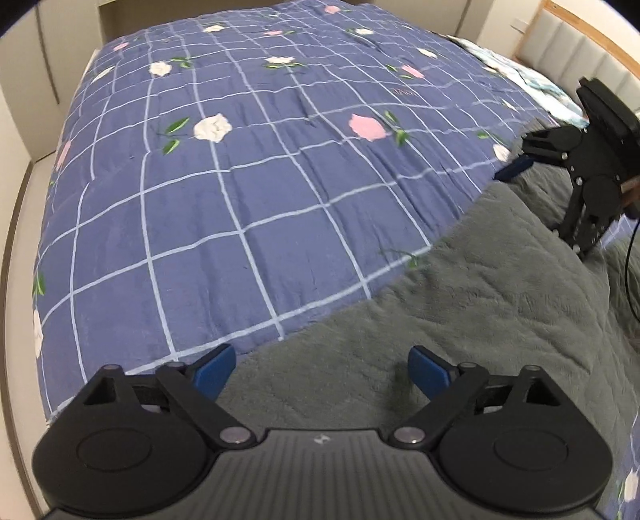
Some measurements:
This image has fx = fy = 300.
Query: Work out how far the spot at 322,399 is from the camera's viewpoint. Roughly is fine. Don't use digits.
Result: Six inches
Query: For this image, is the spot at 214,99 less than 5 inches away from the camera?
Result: No
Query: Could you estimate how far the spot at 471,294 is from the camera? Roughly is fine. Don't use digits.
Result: Six inches
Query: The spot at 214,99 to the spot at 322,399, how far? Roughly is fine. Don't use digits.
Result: Thirteen inches
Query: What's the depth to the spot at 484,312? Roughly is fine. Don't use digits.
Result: Six inches
